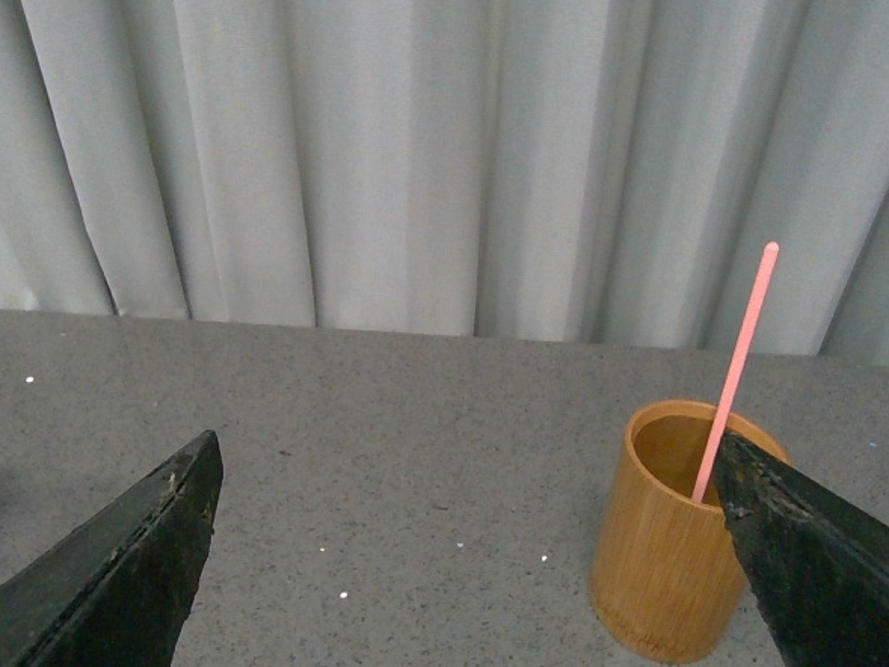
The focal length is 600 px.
To get the pink chopstick seen at [737, 373] closer to the gripper, should someone slide it right or left in the camera image?
a. left
b. right
=> a
Is the gripper's horizontal pixel coordinate larger or smaller than the pink chopstick seen at [737, 373]'s, when x is measured from the right edge of the camera image?
a. larger
b. smaller
=> a
